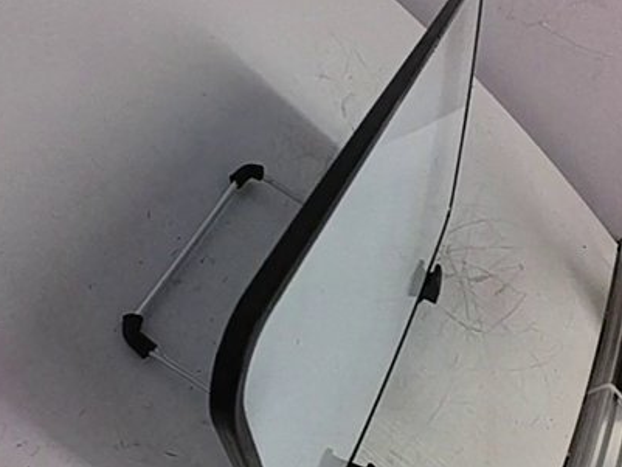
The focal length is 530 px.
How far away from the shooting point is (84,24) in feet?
1.220

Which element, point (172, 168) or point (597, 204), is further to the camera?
point (597, 204)

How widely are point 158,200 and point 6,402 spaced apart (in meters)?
0.157

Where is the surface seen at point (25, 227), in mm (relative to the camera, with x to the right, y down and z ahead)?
(-165, -5, 276)

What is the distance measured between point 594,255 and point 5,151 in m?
0.627

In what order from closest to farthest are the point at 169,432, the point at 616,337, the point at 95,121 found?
the point at 169,432
the point at 95,121
the point at 616,337

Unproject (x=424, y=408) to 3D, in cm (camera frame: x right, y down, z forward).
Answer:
(8.0, 12.3, 35.3)

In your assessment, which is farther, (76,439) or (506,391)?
(506,391)

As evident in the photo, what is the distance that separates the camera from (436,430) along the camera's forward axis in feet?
1.142

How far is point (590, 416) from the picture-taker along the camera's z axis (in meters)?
0.436

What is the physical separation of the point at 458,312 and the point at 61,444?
1.024 feet

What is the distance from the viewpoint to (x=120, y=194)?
0.318 m

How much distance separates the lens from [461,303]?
1.391 ft

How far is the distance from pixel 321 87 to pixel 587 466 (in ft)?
1.373

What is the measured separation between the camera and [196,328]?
0.985 feet

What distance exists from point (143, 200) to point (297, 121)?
0.160 meters

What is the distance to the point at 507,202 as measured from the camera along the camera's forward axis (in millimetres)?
538

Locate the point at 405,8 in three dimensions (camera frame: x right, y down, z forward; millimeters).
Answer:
(126, -303, 661)

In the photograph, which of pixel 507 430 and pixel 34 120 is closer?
pixel 34 120

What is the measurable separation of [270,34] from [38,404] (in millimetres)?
378

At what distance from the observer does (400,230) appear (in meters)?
0.222

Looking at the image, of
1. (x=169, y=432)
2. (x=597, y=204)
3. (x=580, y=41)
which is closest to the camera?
(x=169, y=432)

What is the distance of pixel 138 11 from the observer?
40.8cm
